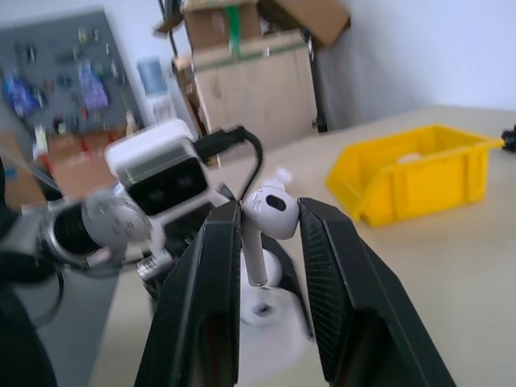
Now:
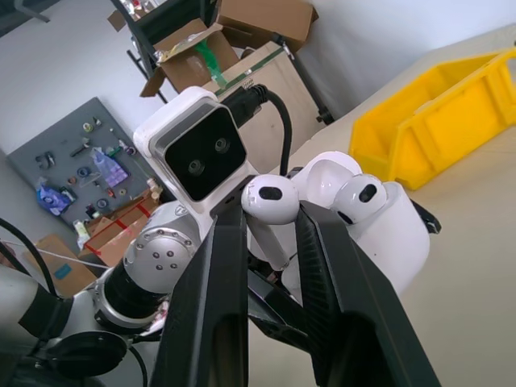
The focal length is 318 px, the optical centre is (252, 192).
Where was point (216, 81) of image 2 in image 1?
[231, 50]
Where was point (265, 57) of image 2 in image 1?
[287, 46]
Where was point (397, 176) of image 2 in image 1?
[363, 211]
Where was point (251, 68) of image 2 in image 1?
[270, 51]
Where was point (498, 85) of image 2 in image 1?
[475, 167]
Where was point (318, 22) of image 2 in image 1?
[348, 31]
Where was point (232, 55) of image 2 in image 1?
[257, 27]
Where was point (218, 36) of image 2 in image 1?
[250, 7]
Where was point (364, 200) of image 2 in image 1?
moved
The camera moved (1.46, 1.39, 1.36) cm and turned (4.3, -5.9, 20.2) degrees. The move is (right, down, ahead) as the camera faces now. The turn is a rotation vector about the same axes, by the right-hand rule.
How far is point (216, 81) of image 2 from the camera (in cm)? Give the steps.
Same point in image 1: (231, 50)
Lens distortion: small
Corrected for the turn = (231, 50) rotated by (-4.3, 5.9, -20.2) degrees = (221, 88)
Shift in y = 88 - 81 = 7 px, too small to triangulate
Depth by eye ≈ 93.3 cm
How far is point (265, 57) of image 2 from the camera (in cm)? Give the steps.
Same point in image 1: (287, 46)
Lens distortion: small
Corrected for the turn = (287, 46) rotated by (-4.3, 5.9, -20.2) degrees = (271, 64)
Shift in y = 64 - 57 = 7 px, too small to triangulate
Depth by eye ≈ 95.3 cm
